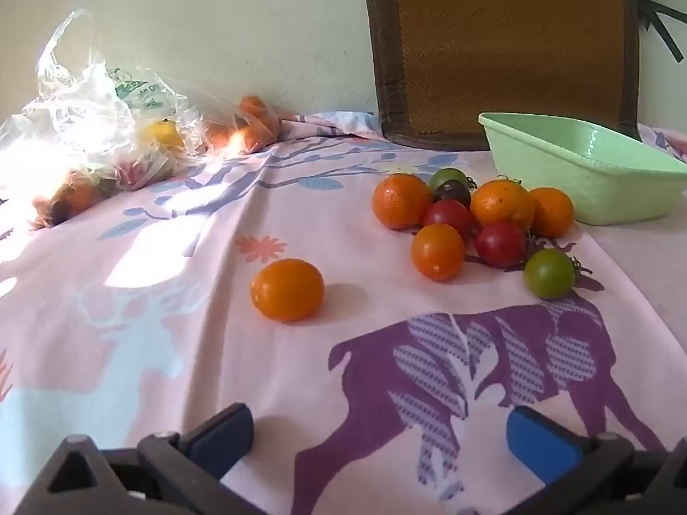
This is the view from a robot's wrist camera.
If the frame stays fixed, which way must the picture move to put the green tray at pixel (x=615, y=179) in the centre, left or right?
=> left
If this photo were printed on thin paper, held up to a light and viewed from the back, on which side would the green tray at pixel (x=615, y=179) be: left or right?
=> left
If you subtract the horizontal image position of the orange at pixel (x=289, y=287) from that of the green tomato at pixel (x=549, y=272), measured from the left edge, is the result positive?
=> yes
With the camera looking straight north, which compass direction, west or east, leads from the orange at pixel (x=289, y=287) toward the green tomato at pixel (x=549, y=272)?
=> east
